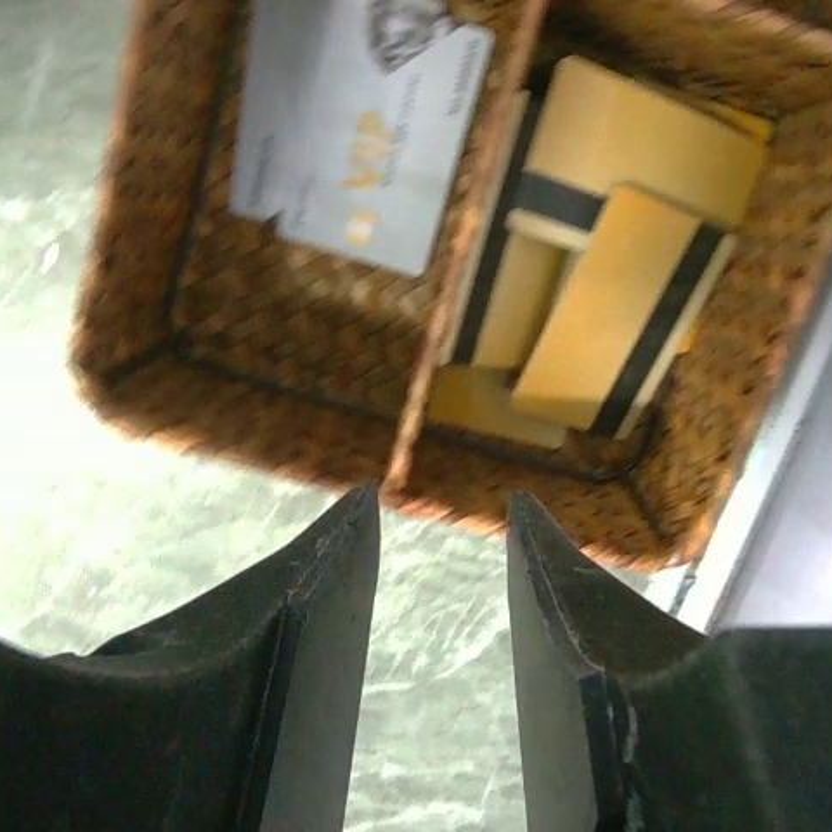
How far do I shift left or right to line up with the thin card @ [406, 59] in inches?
left 0.6

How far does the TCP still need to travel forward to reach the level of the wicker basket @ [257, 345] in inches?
4.7

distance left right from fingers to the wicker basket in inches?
left 2.9

